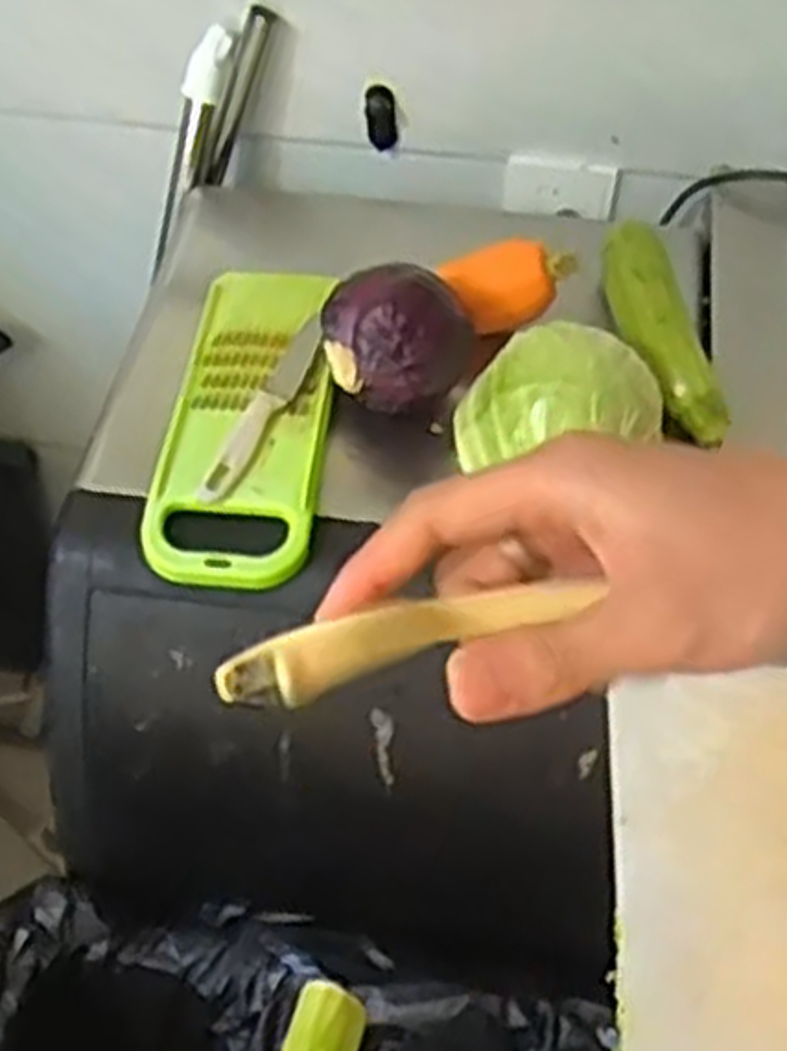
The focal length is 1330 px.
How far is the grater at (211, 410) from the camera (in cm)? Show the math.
Opposite edges: (268, 271), (215, 590)
Real size ≈ 20.3 cm
Size in the image = √((268 − 215)² + (590 − 271)²) = 323 px
Distance = focal length × real size ÷ size in the image = 1330 × 20.3 ÷ 323 = 83.6 cm
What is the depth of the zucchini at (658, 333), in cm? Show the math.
Opposite edges: (616, 223), (704, 447)
Real size ≈ 15.6 cm
Size in the image = √((704 − 616)² + (447 − 223)²) = 241 px
Distance = focal length × real size ÷ size in the image = 1330 × 15.6 ÷ 241 = 86.1 cm
